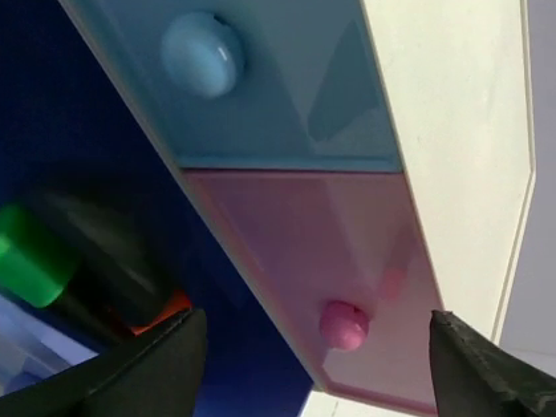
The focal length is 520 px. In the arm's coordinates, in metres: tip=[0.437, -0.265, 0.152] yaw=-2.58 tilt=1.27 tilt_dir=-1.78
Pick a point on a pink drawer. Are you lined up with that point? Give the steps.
Pink drawer: at (312, 238)
Where the gripper would land, going straight down: (51, 290)
Offset right in the picture ≈ 0.022 m
Offset up in the picture ≈ 0.022 m
Picture right, in the arm's axes = (cos(yaw), sin(yaw)) = (cos(-2.58), sin(-2.58)) = (-0.846, -0.533)
Picture up, in the arm's axes = (-sin(yaw), cos(yaw)) = (0.533, -0.846)
Move = offset right · picture right + offset up · picture up = 0.022 · (-0.846, -0.533) + 0.022 · (0.533, -0.846) = (-0.007, -0.030) m
Target = tip + move = (0.437, -0.265) + (-0.007, -0.030) = (0.430, -0.295) m
Length of the move = √((-0.007)² + (-0.030)²) = 0.031 m
Lined up (within 0.02 m)? 0.031 ≥ 0.02, so no
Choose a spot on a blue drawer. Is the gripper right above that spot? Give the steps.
Blue drawer: at (304, 108)
Where the gripper would land, going straight down: (51, 290)
Offset right in the picture ≈ -0.012 m, after correcting for the viewing angle (in raw pixels, the point is right of the landing spot)
Offset up in the picture ≈ 0.057 m
Picture right, in the arm's axes = (cos(yaw), sin(yaw)) = (cos(-2.58), sin(-2.58)) = (-0.846, -0.533)
Picture up, in the arm's axes = (-sin(yaw), cos(yaw)) = (0.533, -0.846)
Move = offset right · picture right + offset up · picture up = -0.012 · (-0.846, -0.533) + 0.057 · (0.533, -0.846) = (0.041, -0.042) m
Target = tip + move = (0.437, -0.265) + (0.041, -0.042) = (0.478, -0.307) m
Length of the move = √(0.041² + (-0.042)²) = 0.059 m
Lined up (within 0.02 m)? 0.059 ≥ 0.02, so no
